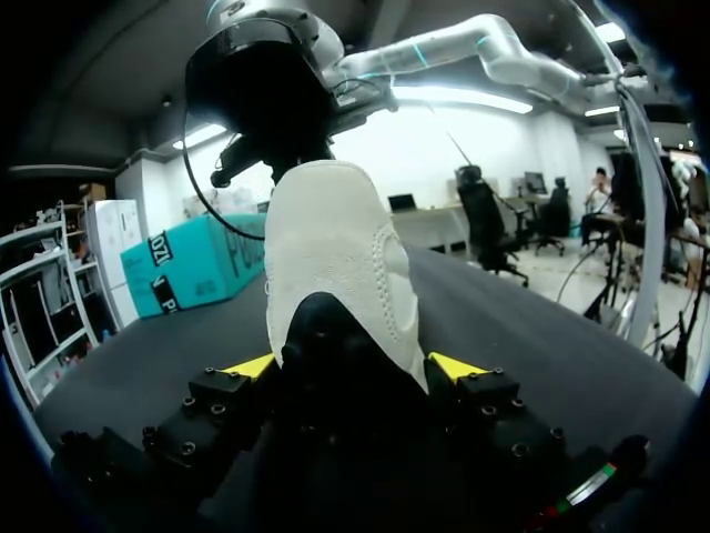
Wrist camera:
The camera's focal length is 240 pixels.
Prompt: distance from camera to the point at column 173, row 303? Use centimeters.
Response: 36.2 cm

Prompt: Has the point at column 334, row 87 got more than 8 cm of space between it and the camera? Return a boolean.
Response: true

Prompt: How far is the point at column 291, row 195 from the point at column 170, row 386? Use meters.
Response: 0.196 m

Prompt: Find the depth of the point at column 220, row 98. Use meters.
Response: 0.082 m

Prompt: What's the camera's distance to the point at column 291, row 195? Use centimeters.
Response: 9.4 cm

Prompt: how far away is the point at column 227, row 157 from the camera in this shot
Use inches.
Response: 5.5 in

